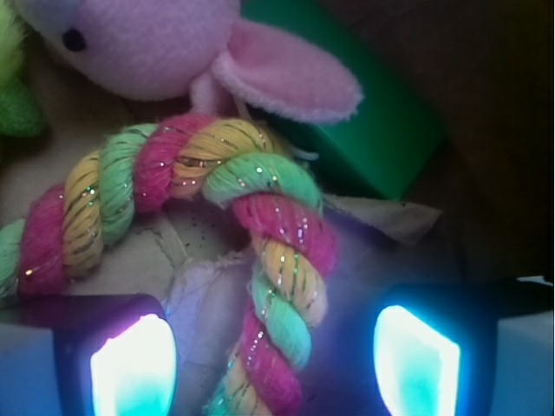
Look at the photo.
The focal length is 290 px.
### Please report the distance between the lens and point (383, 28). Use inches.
3 inches.

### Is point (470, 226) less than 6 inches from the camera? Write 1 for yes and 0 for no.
1

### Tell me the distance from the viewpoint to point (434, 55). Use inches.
3 inches.

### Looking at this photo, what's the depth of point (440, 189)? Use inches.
3 inches.

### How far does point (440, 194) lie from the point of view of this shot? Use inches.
3 inches.

